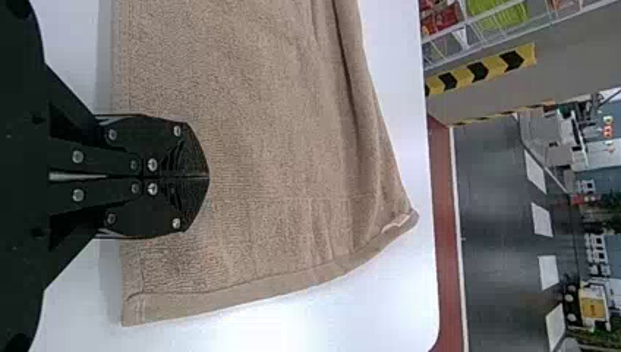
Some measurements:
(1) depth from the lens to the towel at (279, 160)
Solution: 0.27m.
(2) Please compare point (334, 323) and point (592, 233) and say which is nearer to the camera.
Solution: The nearer one is point (334, 323).
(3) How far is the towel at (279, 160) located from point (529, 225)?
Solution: Somewhere around 6.19m.
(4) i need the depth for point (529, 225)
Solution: About 5.24m from the camera.
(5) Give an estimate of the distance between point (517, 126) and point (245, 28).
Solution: About 6.61m.
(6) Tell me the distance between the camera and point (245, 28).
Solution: 0.26m.
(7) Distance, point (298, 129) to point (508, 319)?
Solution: Estimated: 4.38m.
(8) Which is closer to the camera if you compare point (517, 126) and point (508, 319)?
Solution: I'd say point (508, 319).
